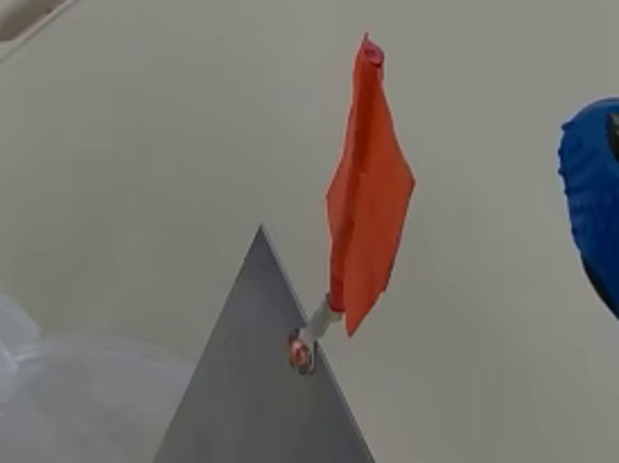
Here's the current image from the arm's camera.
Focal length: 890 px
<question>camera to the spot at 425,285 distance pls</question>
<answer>About 276 mm</answer>
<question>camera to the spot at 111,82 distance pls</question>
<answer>About 328 mm</answer>
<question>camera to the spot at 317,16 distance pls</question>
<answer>About 323 mm</answer>
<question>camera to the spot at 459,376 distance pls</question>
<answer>About 264 mm</answer>
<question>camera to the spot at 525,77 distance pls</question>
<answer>About 298 mm</answer>
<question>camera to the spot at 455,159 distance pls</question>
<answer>About 291 mm</answer>
